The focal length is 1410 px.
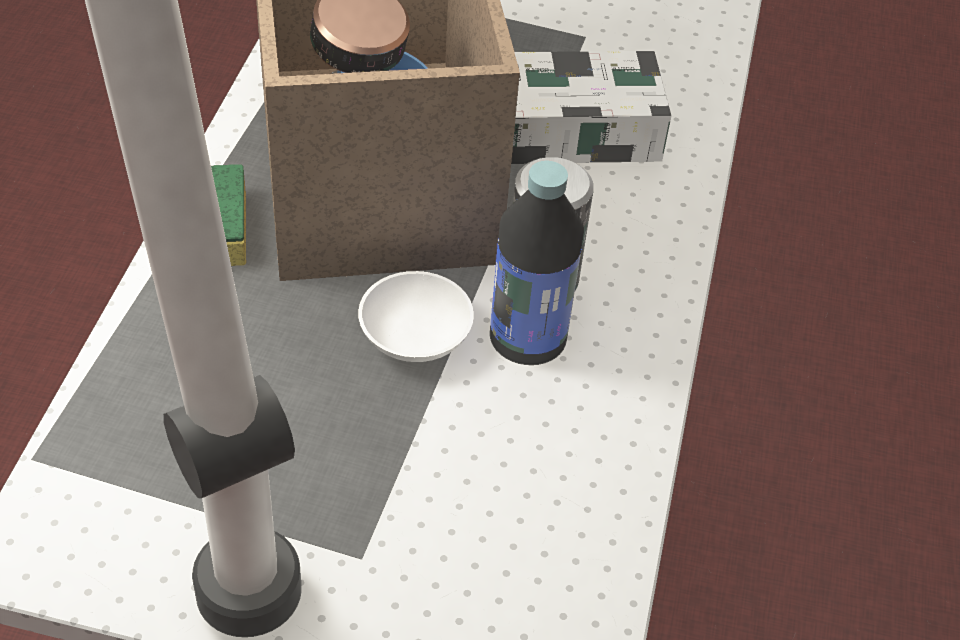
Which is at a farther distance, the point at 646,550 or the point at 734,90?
the point at 734,90

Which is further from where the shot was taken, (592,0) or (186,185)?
(592,0)

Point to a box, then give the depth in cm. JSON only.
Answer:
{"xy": [590, 107], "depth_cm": 134.2}

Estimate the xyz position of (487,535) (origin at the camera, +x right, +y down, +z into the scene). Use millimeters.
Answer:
(6, 166, 1090)

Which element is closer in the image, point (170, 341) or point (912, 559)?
point (170, 341)

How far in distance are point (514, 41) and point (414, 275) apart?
1.262 ft

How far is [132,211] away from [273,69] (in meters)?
1.293

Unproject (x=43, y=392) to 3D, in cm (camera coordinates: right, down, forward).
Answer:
(-64.1, 10.6, 207.1)

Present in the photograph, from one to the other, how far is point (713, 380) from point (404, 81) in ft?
3.824

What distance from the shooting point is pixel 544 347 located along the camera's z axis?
3.908 feet

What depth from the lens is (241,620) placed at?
99.9 centimetres

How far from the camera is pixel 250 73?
144.2 cm

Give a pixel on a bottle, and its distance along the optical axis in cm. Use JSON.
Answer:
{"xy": [536, 269], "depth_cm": 111.7}

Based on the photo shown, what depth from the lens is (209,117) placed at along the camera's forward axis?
2.494 meters

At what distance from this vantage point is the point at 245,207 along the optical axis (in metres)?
1.298

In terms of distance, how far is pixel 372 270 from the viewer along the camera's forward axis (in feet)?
4.139

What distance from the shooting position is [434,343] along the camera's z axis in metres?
1.210

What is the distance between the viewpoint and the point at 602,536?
109.6cm

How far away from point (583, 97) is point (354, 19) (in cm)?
24.8
